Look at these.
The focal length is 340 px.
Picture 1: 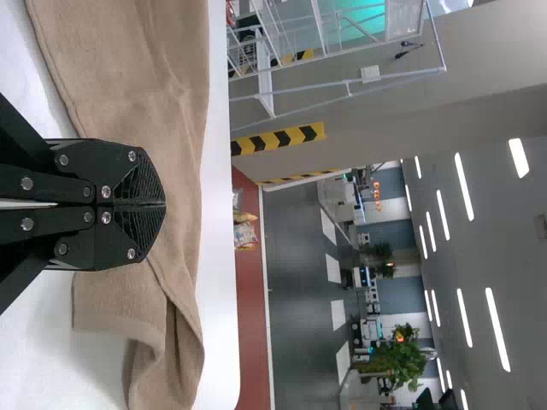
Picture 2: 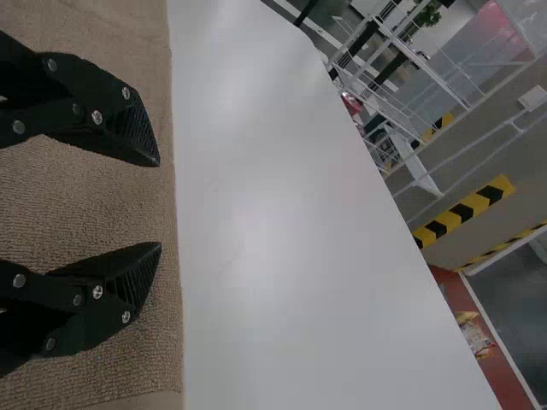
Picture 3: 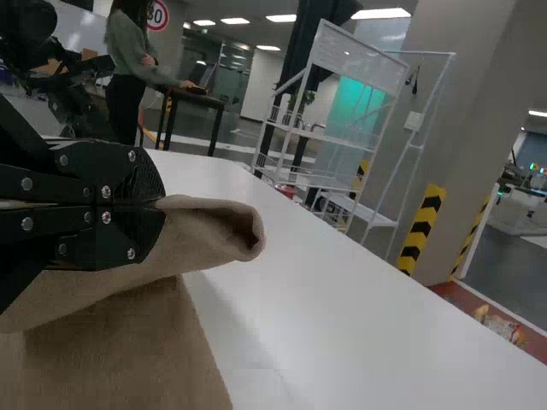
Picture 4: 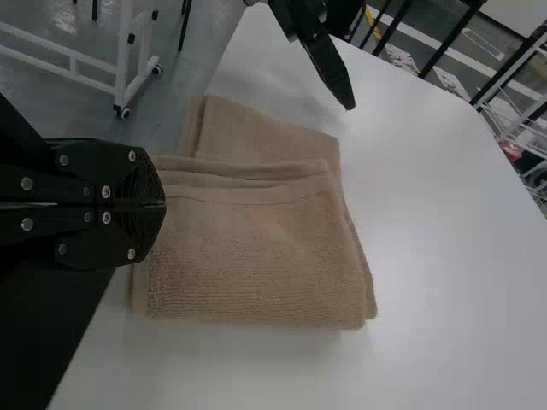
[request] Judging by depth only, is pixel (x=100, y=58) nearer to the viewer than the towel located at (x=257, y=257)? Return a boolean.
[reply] False
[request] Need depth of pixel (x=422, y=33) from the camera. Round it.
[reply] About 5.1 m
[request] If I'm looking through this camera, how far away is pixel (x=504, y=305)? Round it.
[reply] About 0.4 m
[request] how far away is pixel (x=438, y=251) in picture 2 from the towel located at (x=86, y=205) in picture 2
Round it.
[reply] About 2.5 m
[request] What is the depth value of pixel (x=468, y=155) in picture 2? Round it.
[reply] About 2.1 m
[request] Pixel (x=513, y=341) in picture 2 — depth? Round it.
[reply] About 2.6 m
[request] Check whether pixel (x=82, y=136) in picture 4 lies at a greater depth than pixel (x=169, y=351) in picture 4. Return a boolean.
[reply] True
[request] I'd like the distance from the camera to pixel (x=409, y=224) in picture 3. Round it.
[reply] About 2.3 m
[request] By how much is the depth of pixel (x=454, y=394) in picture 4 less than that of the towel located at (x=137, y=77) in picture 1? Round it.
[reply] 0.1 m
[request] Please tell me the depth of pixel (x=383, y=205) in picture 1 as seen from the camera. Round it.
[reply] About 12.2 m
